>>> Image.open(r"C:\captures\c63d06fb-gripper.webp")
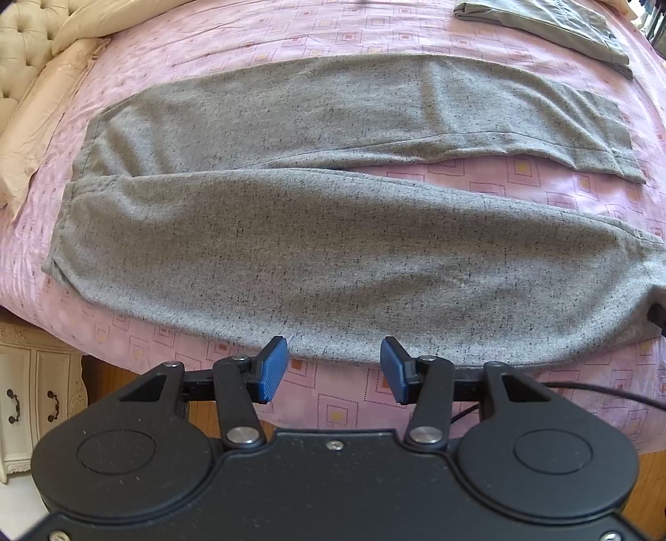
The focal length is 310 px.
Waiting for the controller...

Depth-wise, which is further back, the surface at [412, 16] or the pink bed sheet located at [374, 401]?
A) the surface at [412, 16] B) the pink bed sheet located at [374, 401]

A

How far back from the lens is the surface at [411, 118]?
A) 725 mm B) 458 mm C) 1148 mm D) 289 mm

D

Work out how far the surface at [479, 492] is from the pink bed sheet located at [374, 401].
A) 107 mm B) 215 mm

B

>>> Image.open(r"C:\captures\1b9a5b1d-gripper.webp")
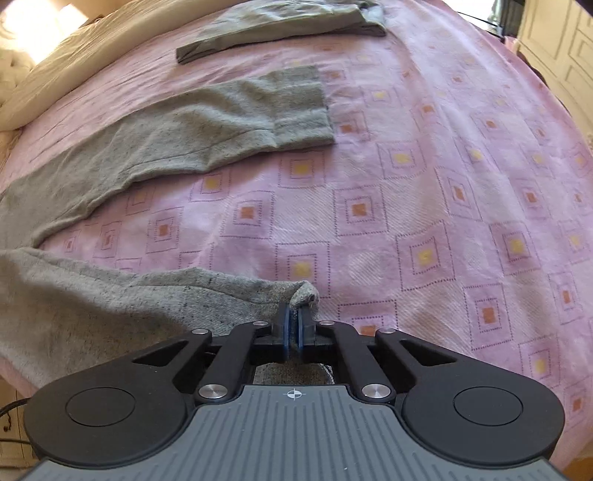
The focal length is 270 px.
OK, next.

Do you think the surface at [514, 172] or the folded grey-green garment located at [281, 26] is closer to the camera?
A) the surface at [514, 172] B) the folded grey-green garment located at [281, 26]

A

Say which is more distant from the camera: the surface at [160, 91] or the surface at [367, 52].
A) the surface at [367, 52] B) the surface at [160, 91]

B

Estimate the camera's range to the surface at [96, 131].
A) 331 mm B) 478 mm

A

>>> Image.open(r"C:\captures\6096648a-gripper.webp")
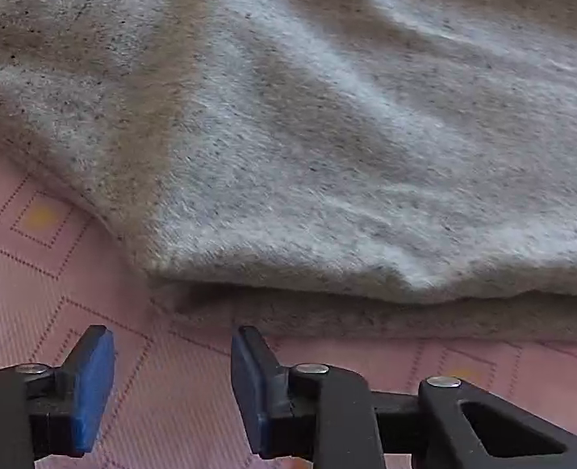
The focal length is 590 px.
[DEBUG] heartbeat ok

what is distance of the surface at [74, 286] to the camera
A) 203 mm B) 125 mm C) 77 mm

A

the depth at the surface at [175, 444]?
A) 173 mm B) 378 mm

A

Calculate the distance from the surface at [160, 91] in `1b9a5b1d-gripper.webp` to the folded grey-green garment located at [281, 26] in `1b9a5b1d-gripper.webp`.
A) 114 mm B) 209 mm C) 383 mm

B

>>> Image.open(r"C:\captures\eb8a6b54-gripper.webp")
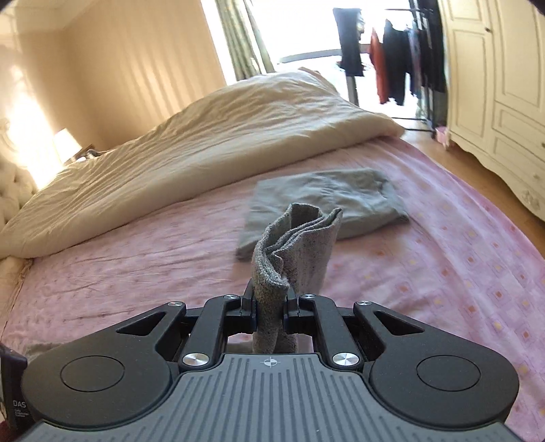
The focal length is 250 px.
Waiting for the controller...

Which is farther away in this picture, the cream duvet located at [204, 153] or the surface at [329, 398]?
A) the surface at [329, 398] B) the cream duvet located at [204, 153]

B

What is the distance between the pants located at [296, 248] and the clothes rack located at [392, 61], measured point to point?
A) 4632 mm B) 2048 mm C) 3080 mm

B

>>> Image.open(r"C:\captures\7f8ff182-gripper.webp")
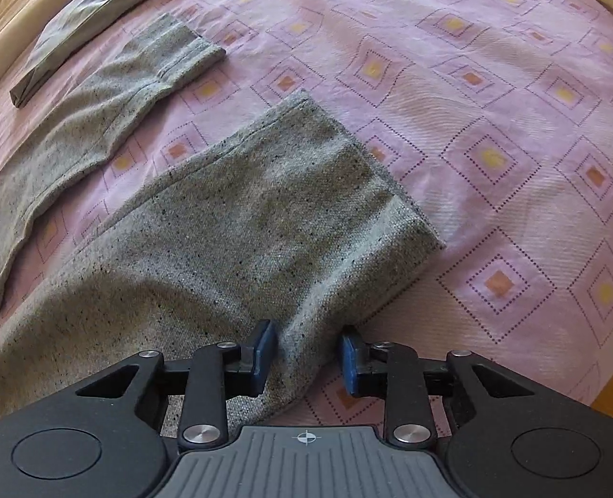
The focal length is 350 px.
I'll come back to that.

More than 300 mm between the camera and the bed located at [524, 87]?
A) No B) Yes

A

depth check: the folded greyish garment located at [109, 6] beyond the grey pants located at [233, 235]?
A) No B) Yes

B

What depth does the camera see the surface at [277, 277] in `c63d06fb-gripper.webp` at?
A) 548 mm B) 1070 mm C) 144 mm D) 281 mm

D

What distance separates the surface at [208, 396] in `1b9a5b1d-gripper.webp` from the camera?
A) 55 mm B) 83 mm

A

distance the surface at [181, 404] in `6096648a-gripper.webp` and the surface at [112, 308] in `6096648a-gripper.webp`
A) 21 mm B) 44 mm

B

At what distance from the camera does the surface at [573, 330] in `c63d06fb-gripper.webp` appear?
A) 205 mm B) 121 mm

A

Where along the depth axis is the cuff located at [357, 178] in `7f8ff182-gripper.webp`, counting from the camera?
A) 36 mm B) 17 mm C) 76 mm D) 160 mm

D

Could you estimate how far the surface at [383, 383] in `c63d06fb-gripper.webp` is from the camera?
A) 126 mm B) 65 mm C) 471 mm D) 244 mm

D

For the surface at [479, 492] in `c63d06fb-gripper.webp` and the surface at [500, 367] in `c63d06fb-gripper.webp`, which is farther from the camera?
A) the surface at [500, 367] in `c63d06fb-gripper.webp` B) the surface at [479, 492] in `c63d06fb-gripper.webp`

A

